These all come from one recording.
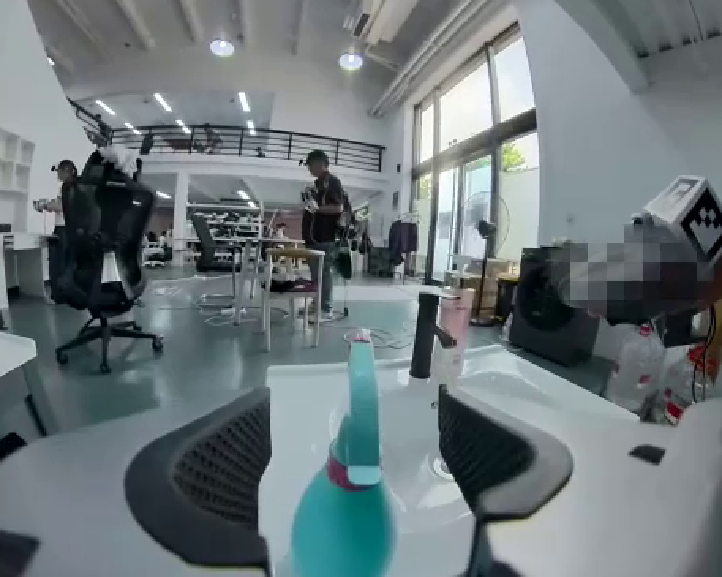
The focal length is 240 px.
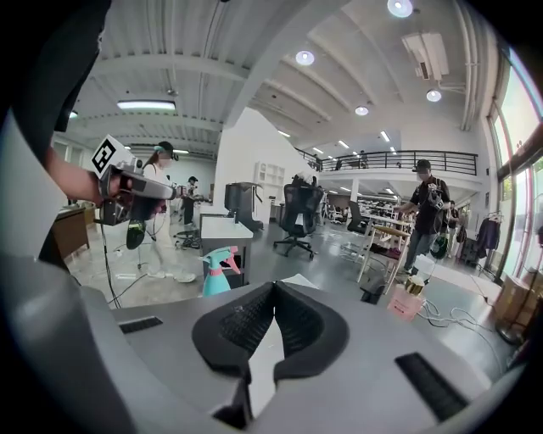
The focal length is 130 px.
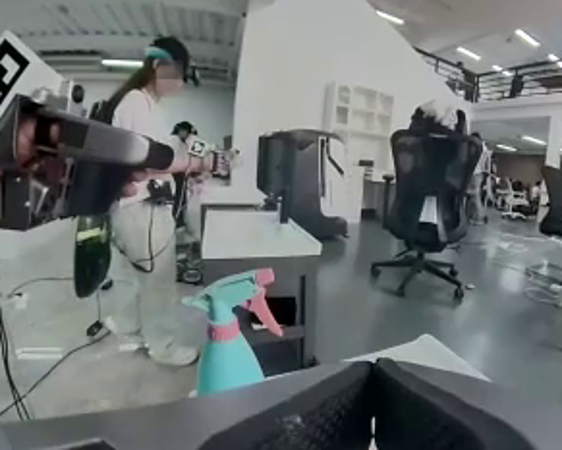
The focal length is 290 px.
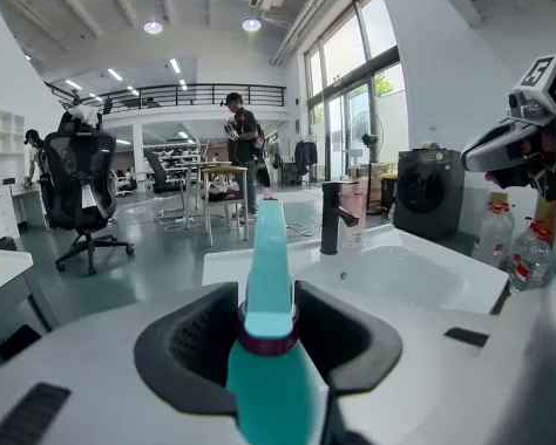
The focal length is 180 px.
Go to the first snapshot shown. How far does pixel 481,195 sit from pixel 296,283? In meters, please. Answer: 3.46
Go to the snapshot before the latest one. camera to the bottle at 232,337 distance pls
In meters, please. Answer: 0.31
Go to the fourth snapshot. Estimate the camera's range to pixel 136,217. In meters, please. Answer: 2.41
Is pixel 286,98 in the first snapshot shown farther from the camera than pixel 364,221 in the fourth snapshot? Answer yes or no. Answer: yes
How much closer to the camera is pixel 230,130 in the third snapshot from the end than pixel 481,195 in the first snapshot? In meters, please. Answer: 0.77
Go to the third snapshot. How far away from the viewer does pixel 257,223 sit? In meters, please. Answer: 1.49
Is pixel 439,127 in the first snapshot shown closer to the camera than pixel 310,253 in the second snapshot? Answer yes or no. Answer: no
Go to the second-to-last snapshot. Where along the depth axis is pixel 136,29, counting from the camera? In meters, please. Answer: 4.21
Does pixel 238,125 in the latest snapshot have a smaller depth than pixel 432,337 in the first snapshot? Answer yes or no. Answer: no
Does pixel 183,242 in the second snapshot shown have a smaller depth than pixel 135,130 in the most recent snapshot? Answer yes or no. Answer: yes
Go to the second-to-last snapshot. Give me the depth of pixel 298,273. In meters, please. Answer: 1.11
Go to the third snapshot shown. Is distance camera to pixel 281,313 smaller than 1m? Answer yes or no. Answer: no
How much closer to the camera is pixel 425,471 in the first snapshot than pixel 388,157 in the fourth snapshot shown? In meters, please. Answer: 2.71
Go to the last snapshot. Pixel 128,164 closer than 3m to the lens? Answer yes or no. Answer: no
